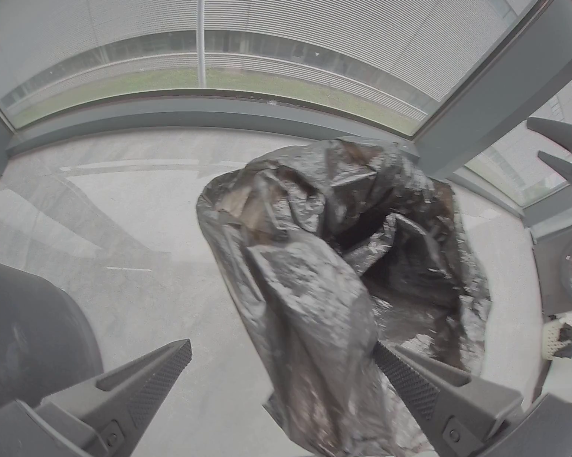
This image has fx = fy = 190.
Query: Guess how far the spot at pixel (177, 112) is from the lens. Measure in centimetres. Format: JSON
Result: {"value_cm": 35}
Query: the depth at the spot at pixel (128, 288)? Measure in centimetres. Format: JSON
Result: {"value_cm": 27}
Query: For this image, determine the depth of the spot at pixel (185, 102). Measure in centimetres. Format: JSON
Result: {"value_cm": 35}
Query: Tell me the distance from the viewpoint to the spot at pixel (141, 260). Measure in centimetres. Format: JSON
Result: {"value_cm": 27}
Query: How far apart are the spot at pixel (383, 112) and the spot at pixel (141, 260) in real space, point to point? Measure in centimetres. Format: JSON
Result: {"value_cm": 67}
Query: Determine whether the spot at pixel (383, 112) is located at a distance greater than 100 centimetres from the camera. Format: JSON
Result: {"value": false}
